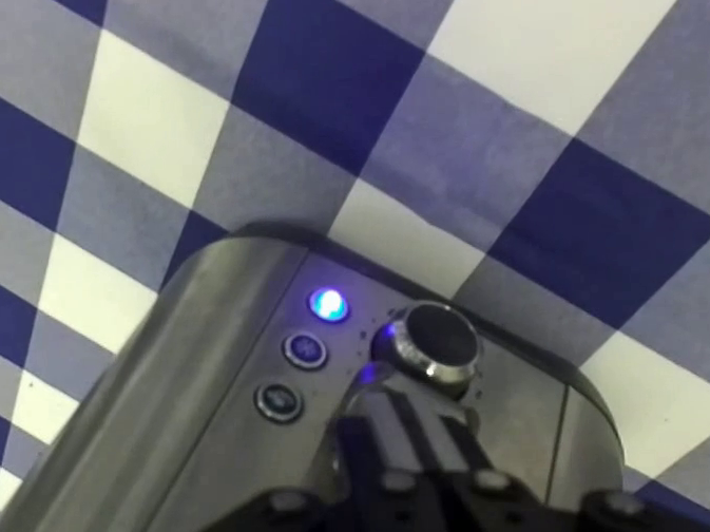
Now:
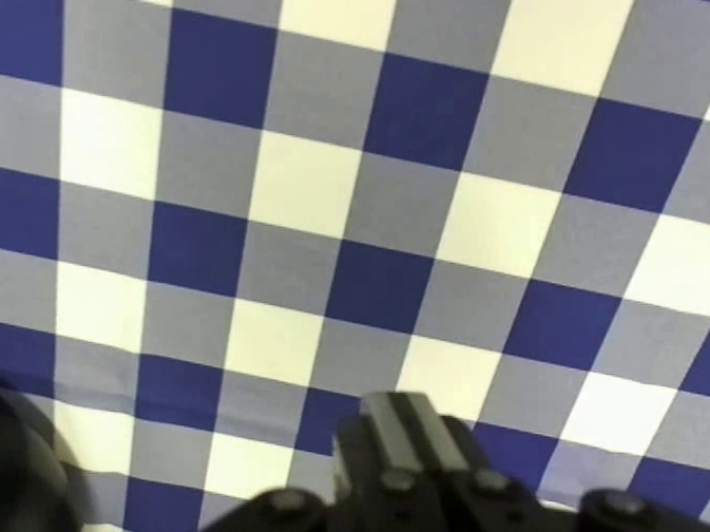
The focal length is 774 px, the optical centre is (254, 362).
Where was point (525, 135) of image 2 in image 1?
out of view
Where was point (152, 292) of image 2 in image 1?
out of view
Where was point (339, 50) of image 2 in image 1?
out of view
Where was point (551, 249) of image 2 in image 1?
out of view
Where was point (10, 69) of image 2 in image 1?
out of view
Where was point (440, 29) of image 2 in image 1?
out of view
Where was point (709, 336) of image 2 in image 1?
out of view
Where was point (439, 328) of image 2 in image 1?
out of view
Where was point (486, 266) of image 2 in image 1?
out of view
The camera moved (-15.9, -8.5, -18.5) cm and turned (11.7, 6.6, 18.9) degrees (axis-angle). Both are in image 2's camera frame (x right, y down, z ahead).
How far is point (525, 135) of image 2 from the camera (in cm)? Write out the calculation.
Same point in image 1: out of view, so can't triangulate
Depth ~ 32.8 cm
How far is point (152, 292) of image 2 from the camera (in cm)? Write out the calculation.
Same point in image 1: out of view, so can't triangulate
Depth ~ 38.5 cm
